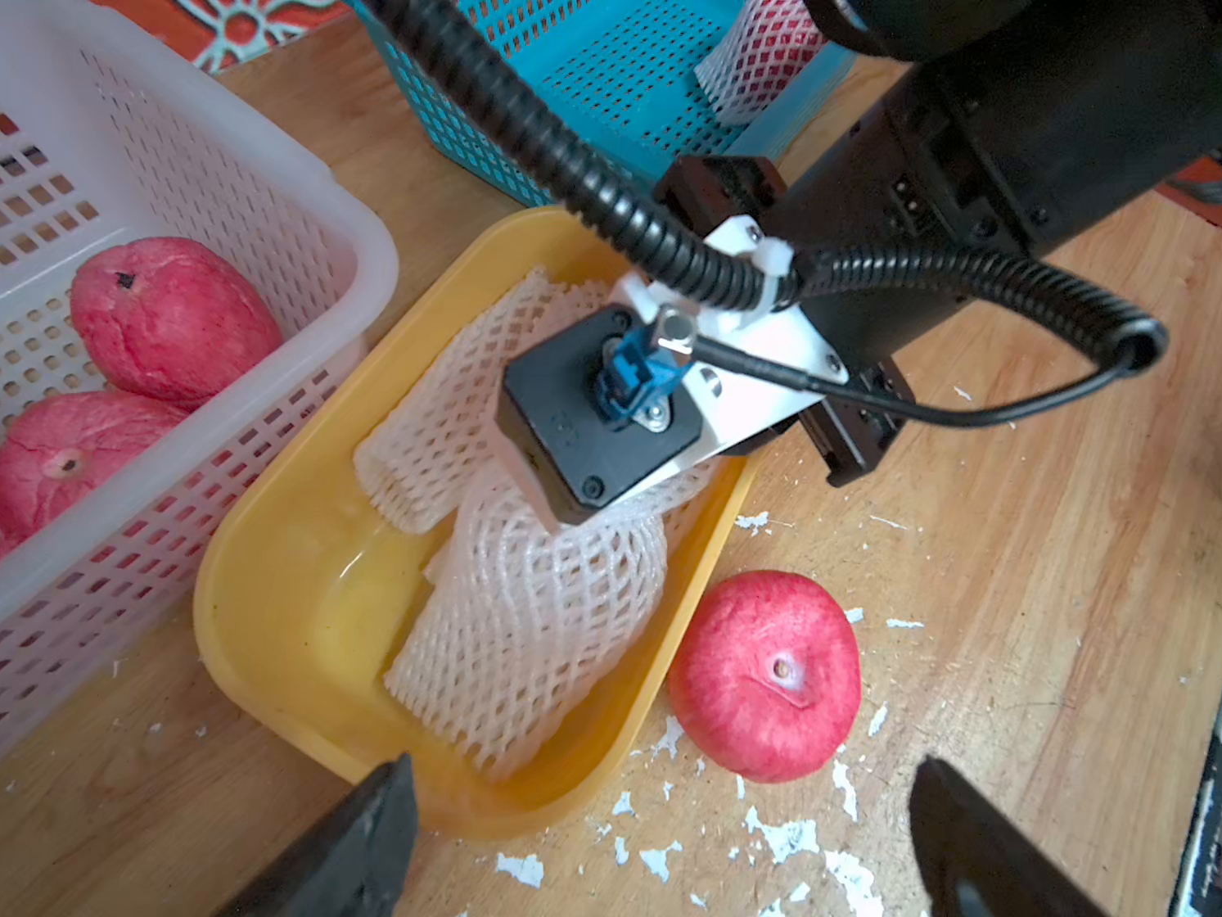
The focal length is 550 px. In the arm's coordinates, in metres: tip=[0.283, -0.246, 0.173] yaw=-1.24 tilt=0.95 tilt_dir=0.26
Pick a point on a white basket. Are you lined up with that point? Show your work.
White basket: pixel (51, 141)
Spot straight below the gripper: (626, 784)
Error right in the image ≈ -0.299 m
Error up in the image ≈ 0.268 m
Image right, in the arm's axes = (cos(yaw), sin(yaw)) = (cos(-1.24), sin(-1.24)) = (0.325, -0.946)
Image up, in the arm's axes = (-sin(yaw), cos(yaw)) = (0.946, 0.325)
Move = error right × image right + error up × image up = -0.299 × (0.325, -0.946) + 0.268 × (0.946, 0.325) = (0.156, 0.370) m
Goal = tip + move = (0.283, -0.246) + (0.156, 0.370) = (0.439, 0.124) m
Length of the move = √(0.156² + 0.370²) = 0.402 m
Lined up (within 0.02 m)? 0.402 ≥ 0.02, so no
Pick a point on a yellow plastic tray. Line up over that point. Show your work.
Yellow plastic tray: pixel (313, 588)
Spot straight below the gripper: (626, 784)
Error right in the image ≈ -0.139 m
Error up in the image ≈ 0.071 m
Image right, in the arm's axes = (cos(yaw), sin(yaw)) = (cos(-1.24), sin(-1.24)) = (0.325, -0.946)
Image up, in the arm's axes = (-sin(yaw), cos(yaw)) = (0.946, 0.325)
Move = error right × image right + error up × image up = -0.139 × (0.325, -0.946) + 0.071 × (0.946, 0.325) = (0.022, 0.155) m
Goal = tip + move = (0.283, -0.246) + (0.022, 0.155) = (0.305, -0.091) m
Length of the move = √(0.022² + 0.155²) = 0.157 m
Lined up before moving (within 0.02 m)? 0.157 ≥ 0.02, so no
